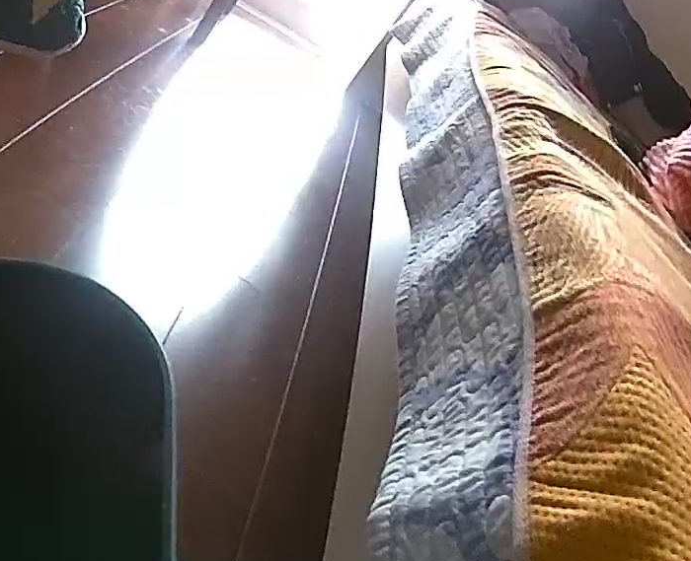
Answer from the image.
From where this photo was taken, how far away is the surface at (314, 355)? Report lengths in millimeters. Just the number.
841

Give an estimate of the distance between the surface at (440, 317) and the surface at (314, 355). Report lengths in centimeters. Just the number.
40.4

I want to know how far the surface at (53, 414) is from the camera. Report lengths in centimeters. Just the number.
18.9

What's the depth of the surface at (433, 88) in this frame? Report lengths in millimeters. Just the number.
886

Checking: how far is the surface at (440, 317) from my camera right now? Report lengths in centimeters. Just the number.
45.3

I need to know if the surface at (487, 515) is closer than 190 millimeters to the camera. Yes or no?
no

